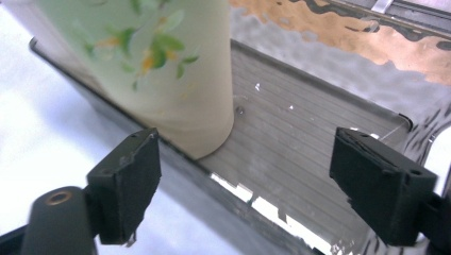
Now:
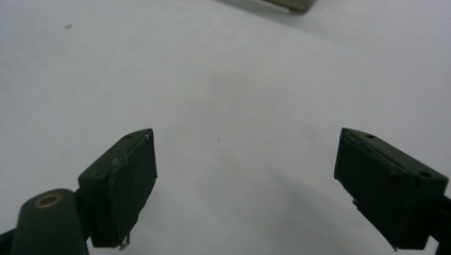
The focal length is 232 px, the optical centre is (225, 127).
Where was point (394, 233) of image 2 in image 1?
on the gripper
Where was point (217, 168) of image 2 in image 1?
out of view
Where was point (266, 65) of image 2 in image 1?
out of view
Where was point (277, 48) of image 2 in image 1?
out of view
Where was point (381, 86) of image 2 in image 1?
out of view
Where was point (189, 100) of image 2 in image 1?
out of view
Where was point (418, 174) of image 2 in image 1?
on the gripper
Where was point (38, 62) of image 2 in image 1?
out of view
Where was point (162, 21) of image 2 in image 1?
out of view
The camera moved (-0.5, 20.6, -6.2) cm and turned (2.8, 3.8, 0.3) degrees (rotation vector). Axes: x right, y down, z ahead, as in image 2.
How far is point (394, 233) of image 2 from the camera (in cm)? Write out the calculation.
In image 1: it moves with the camera, so can't triangulate
Depth by eye: about 6.7 cm
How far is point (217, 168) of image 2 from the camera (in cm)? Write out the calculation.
In image 1: out of view, so can't triangulate
Depth by eye: about 13.1 cm
